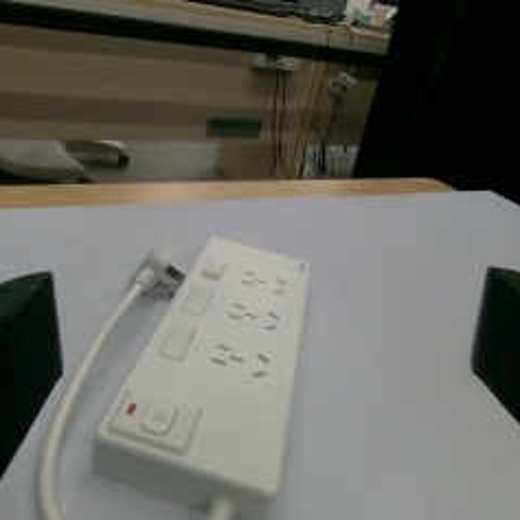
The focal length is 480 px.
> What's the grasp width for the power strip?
8.2 cm
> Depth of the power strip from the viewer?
27.4 cm
